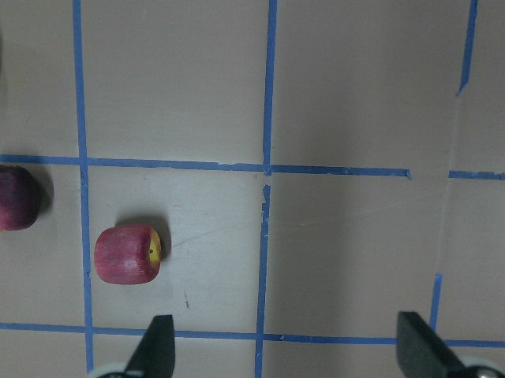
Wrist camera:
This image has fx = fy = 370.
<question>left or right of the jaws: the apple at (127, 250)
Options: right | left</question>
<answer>left</answer>
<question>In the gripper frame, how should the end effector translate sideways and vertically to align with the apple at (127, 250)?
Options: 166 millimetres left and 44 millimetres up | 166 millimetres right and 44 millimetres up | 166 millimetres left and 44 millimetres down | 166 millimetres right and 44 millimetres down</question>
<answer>166 millimetres left and 44 millimetres down</answer>
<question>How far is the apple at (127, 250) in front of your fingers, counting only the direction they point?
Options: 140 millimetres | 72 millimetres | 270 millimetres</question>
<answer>270 millimetres</answer>
